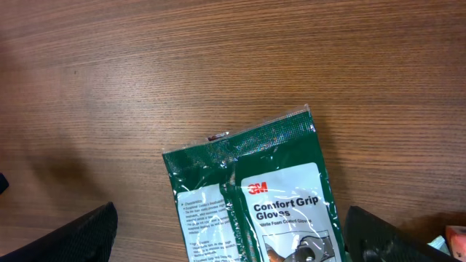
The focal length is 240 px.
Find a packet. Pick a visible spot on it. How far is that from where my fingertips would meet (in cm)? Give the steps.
Where the fingertips would meet: at (230, 217), depth ~ 9.5 cm
Packet: at (256, 208), depth ~ 18.5 cm
Ahead = object depth - fingertip depth = 18.5 - 9.5 = 9.0 cm
Right of the fingertips ~ 2.1 cm
Down from the fingertips ~ 2.6 cm
Straight-line distance = sqrt(ahead**2 + right**2 + down**2) = sqrt(9.0**2 + 2.1**2 + 2.6**2) = 9.6 cm
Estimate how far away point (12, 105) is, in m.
0.285
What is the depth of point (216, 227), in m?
0.198
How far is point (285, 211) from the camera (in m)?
0.176
